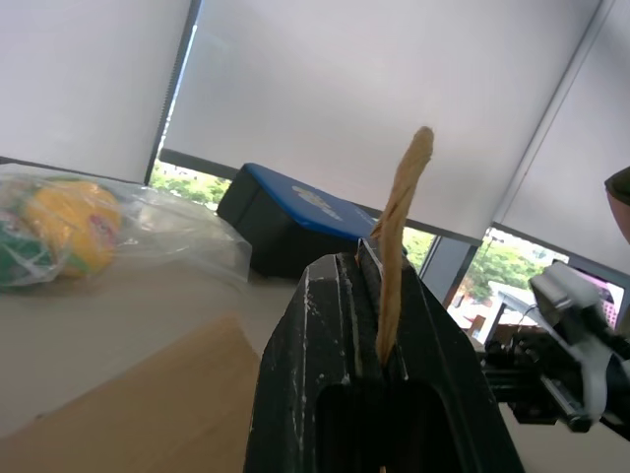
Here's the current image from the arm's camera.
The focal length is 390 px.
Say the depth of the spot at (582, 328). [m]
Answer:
0.236
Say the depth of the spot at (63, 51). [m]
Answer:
0.575
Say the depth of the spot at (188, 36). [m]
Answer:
0.680
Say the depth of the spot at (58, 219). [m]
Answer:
0.324
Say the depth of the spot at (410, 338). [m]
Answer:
0.061
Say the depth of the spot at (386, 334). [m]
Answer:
0.061
